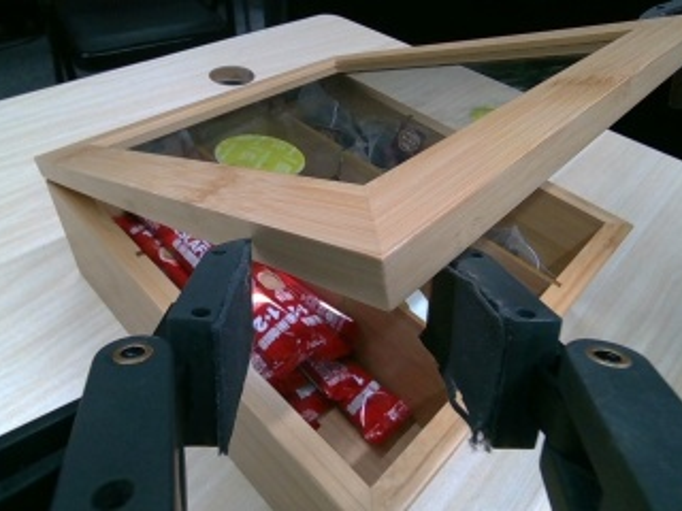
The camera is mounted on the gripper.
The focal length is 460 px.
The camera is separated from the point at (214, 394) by 7cm.
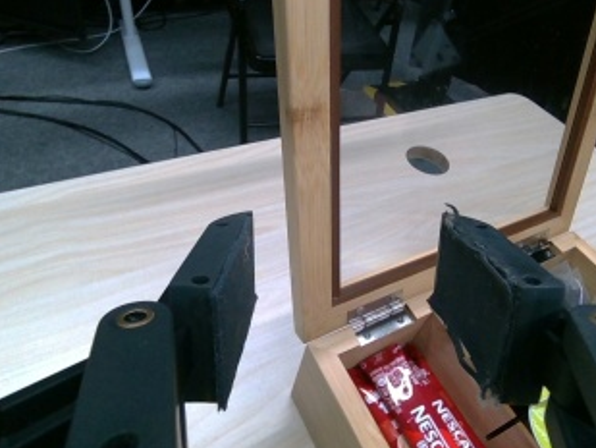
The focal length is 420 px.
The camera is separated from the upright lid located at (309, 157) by 18cm.
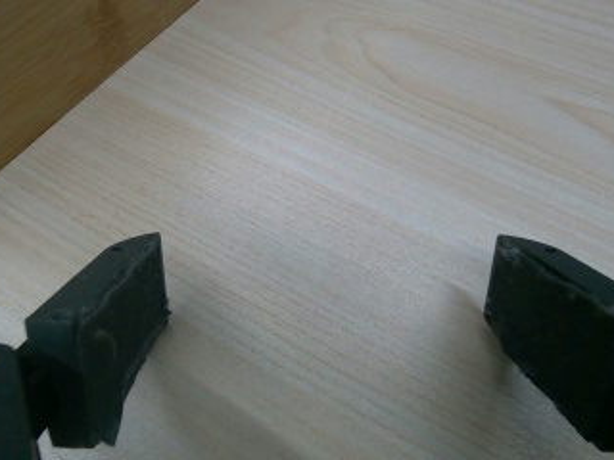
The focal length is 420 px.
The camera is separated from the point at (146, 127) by 13cm.
